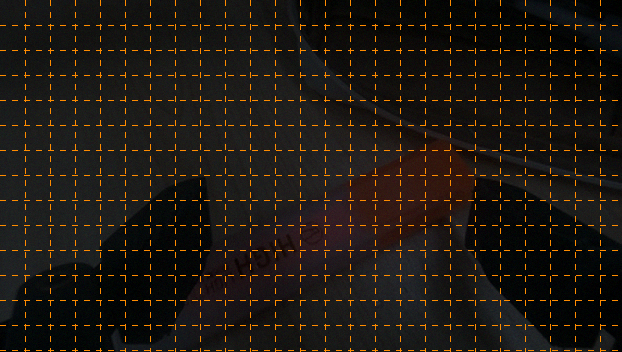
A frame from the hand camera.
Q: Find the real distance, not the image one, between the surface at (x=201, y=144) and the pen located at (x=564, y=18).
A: ~152 mm
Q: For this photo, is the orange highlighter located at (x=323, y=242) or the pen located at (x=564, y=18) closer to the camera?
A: The orange highlighter
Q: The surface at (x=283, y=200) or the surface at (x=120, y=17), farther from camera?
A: The surface at (x=120, y=17)
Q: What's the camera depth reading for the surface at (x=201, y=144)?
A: ~129 mm
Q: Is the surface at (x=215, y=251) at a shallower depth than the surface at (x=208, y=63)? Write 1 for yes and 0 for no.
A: 1
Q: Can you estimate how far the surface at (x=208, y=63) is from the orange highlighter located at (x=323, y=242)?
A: ~102 mm
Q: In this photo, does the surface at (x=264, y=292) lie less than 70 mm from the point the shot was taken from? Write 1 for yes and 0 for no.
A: 0
